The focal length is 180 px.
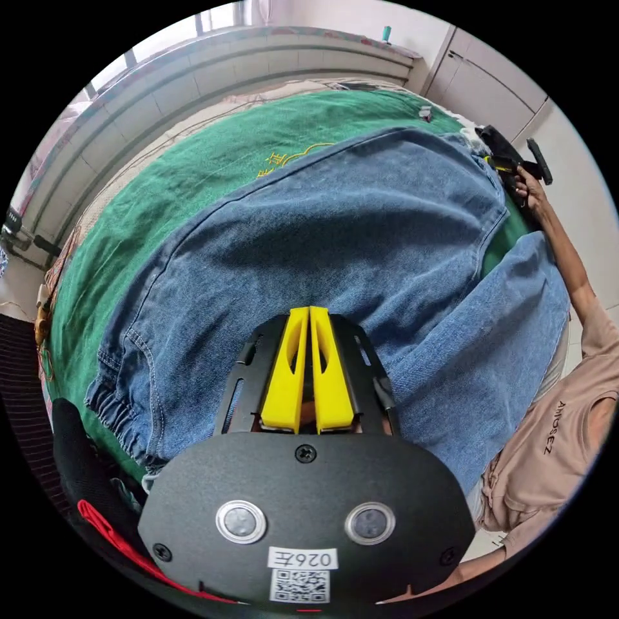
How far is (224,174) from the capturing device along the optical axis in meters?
0.22

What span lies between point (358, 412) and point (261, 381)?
4.3cm

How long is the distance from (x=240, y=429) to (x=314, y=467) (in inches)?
1.22

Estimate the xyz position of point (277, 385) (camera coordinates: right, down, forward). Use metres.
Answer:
(-0.015, 0.030, 0.075)

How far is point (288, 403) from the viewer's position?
0.07m

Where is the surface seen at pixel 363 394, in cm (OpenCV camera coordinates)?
(2.2, 3.3, 7.1)

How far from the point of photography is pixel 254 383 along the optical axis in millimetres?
74

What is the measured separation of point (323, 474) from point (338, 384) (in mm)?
39

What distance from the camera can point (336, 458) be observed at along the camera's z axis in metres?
0.04

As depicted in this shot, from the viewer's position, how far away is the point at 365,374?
0.08m

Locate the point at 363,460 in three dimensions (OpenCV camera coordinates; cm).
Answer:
(1.6, 4.4, 4.4)

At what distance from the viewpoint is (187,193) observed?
217 millimetres

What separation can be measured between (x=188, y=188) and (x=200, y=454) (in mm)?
354

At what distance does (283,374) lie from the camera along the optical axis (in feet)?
0.26

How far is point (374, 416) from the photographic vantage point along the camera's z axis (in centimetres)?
6.3

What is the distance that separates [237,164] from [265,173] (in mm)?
59

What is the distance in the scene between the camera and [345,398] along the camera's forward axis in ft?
0.23
